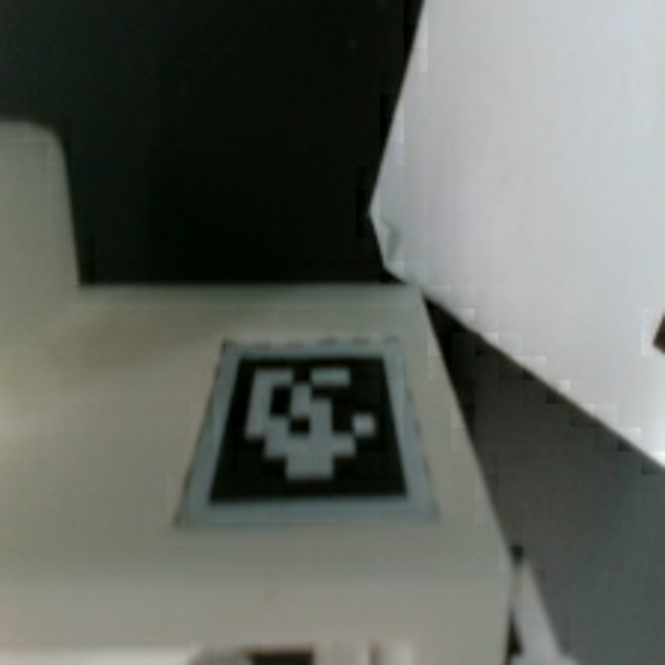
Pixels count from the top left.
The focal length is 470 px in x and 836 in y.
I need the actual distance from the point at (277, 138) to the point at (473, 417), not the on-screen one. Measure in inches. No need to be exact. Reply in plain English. distance from the point at (277, 138) to the point at (473, 417) is roughly 2 inches
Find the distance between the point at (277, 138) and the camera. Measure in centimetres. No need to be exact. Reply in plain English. Looking through the camera, the point at (277, 138) is about 8 centimetres away.
